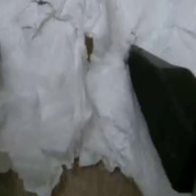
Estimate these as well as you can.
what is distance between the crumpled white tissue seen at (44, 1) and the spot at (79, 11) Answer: 17mm.
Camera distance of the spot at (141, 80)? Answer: 123mm.
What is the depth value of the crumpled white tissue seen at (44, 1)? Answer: 127mm.
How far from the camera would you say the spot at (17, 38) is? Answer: 123mm.
